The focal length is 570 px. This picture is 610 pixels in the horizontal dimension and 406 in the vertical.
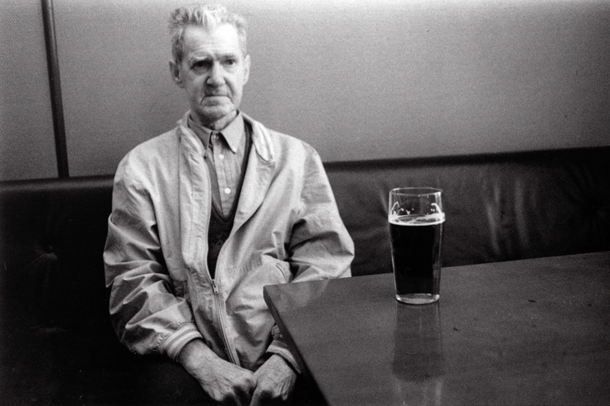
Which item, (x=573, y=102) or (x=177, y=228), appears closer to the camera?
(x=177, y=228)

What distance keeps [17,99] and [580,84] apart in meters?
1.96

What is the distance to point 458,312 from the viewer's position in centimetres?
86

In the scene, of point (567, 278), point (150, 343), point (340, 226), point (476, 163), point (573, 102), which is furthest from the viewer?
point (573, 102)

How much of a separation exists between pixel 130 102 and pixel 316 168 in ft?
2.18

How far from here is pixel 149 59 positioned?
1799 millimetres

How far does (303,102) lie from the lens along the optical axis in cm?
194

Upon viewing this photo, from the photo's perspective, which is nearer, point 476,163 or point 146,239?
point 146,239

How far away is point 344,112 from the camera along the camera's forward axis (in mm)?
1982

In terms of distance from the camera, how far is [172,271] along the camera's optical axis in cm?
144

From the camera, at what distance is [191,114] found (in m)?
1.58

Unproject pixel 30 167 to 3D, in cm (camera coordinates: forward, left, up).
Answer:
(178, 85, 11)

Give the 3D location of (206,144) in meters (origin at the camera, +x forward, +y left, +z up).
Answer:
(1.51, 0.26, 0.15)

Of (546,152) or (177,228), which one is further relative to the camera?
(546,152)

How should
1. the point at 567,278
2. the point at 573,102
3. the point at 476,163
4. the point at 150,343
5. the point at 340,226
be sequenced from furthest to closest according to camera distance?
the point at 573,102
the point at 476,163
the point at 340,226
the point at 150,343
the point at 567,278

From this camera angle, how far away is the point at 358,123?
6.57 ft

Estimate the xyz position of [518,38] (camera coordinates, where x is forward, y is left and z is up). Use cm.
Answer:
(208, -77, 59)

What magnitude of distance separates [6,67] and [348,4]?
1.09 meters

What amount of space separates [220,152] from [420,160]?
0.66 m

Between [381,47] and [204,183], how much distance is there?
0.88 meters

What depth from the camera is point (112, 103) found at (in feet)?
5.88

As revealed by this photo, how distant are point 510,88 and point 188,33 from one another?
1214 mm

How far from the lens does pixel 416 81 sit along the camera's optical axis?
202 centimetres
